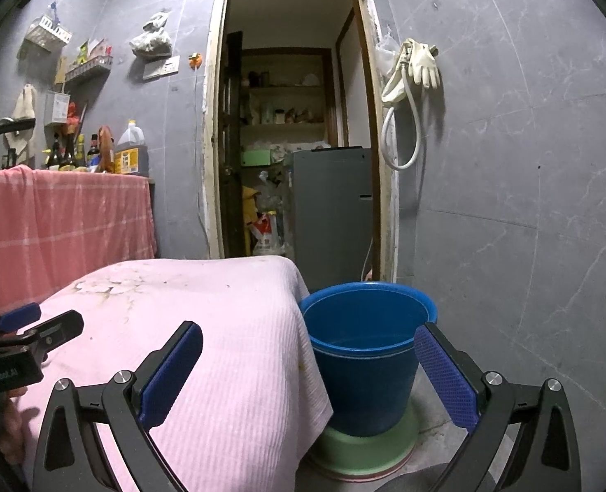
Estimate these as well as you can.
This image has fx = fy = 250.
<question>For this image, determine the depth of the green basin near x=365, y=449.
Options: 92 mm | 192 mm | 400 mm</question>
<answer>400 mm</answer>
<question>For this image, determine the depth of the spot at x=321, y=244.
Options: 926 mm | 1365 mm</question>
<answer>1365 mm</answer>
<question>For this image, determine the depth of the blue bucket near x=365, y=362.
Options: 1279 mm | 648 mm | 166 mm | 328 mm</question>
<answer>328 mm</answer>
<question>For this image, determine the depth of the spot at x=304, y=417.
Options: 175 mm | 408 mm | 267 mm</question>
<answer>267 mm</answer>
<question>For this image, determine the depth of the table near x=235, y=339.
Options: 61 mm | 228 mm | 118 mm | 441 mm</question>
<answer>228 mm</answer>
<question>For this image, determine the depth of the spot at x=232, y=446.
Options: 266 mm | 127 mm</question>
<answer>127 mm</answer>
